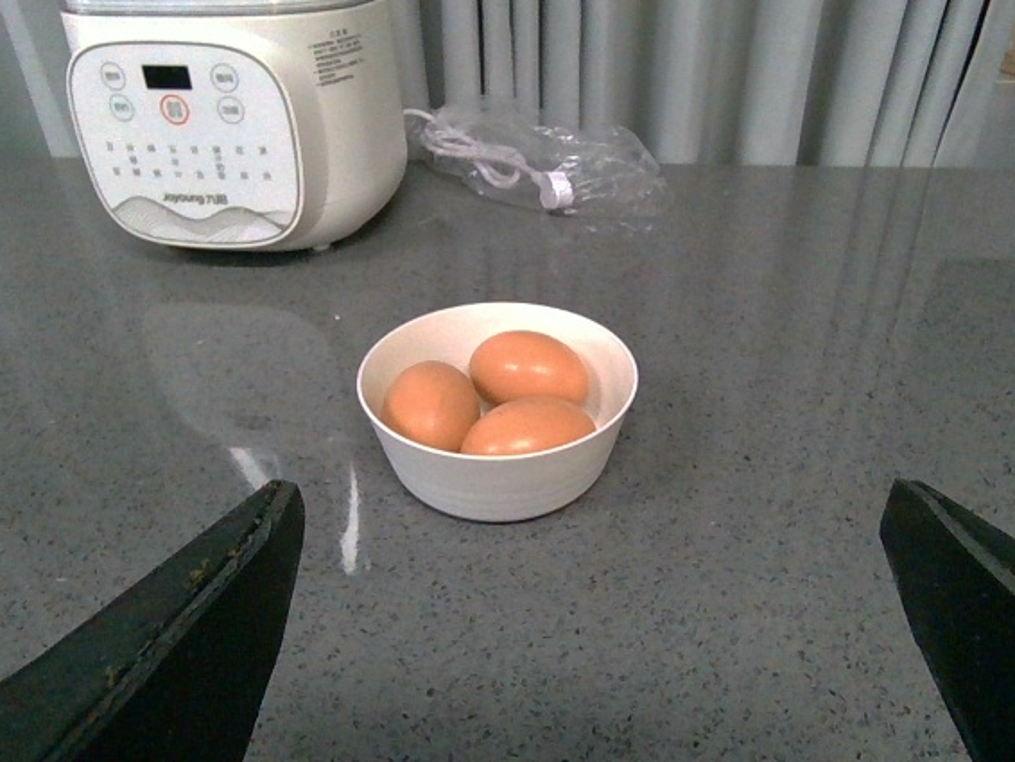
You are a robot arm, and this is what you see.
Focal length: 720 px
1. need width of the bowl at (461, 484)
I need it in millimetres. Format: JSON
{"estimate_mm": 108}
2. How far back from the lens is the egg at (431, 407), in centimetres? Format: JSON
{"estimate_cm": 29.2}
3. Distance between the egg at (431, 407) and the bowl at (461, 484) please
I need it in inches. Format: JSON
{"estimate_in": 1.5}
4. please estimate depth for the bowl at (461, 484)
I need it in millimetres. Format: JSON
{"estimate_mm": 271}
